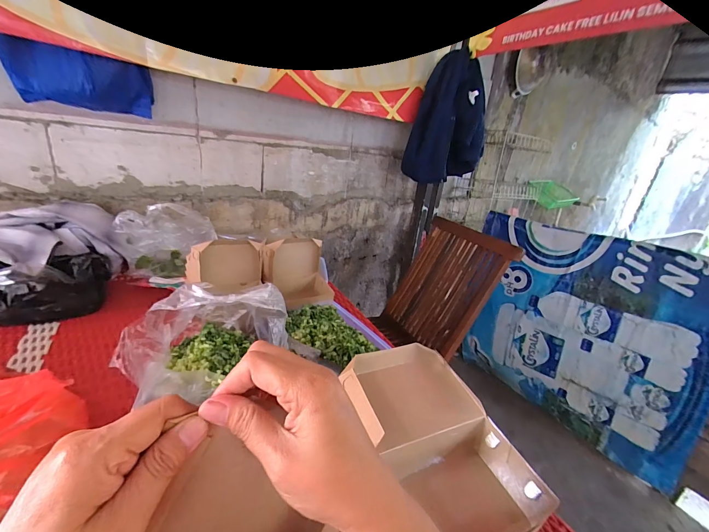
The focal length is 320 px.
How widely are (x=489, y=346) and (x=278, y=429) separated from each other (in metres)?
1.742

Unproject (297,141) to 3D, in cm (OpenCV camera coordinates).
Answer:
(-22.2, -48.3, 124.7)

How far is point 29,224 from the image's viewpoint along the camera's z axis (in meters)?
0.758

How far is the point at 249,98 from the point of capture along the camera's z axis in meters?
1.092

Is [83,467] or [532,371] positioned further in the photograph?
[532,371]

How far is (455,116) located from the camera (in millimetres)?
1218

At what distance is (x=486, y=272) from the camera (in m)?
1.128

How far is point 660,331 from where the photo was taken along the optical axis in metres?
1.162

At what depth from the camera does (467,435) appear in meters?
0.418

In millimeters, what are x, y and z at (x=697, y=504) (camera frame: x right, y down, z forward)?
(1503, 1048, 1409)

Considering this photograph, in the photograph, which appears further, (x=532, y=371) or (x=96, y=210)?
(x=532, y=371)

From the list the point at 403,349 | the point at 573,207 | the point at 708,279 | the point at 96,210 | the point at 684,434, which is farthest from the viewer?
the point at 573,207

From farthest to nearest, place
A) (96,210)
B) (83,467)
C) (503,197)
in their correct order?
1. (503,197)
2. (96,210)
3. (83,467)

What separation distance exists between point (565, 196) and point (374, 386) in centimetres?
206.1

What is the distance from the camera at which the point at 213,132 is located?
1.092 metres

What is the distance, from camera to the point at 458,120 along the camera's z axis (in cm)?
122.9

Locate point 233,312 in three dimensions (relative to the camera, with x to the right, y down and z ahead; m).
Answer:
(-0.219, 0.085, 0.580)

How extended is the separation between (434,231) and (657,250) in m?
0.784

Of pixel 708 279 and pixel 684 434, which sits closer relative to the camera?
pixel 708 279

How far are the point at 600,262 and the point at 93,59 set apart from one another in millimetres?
1748

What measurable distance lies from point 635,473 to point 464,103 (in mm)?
1692

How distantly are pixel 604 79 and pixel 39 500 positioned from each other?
254.7cm

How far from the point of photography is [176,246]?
80.1cm
